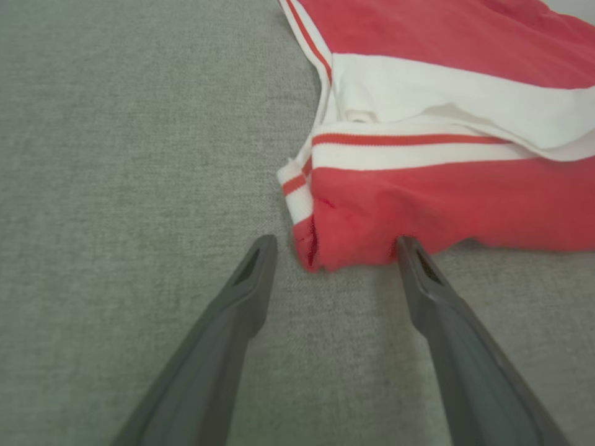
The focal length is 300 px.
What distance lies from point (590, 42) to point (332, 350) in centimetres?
30.1

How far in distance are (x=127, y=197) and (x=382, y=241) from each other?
0.093m

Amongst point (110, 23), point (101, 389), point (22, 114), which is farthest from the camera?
point (110, 23)

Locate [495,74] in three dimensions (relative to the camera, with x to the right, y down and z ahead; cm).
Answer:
(11.1, -8.5, 16.0)

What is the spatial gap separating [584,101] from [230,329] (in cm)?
17.7

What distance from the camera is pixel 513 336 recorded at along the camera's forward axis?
100 mm

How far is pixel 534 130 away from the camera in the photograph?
0.121 m

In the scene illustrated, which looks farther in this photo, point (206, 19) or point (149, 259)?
point (206, 19)

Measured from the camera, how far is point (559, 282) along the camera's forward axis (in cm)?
11.3

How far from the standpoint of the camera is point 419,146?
0.368 ft

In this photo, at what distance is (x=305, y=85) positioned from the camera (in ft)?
0.513

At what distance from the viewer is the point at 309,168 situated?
4.43 inches

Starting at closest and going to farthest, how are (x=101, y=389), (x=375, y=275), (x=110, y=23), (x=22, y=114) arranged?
(x=101, y=389) < (x=375, y=275) < (x=22, y=114) < (x=110, y=23)

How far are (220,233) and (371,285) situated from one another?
0.187 feet

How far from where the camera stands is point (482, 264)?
0.370 ft

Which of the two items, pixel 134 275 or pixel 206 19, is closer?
pixel 134 275

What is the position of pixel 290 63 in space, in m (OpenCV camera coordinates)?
(-0.003, -0.086, 0.165)

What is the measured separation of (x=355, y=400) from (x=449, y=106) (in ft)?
0.384

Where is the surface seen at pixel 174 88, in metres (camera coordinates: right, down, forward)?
(-0.056, -0.062, 0.145)

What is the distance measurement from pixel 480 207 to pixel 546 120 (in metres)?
0.061

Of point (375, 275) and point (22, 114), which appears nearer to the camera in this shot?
point (375, 275)

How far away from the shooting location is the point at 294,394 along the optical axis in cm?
8.8

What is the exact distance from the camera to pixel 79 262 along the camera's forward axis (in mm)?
101
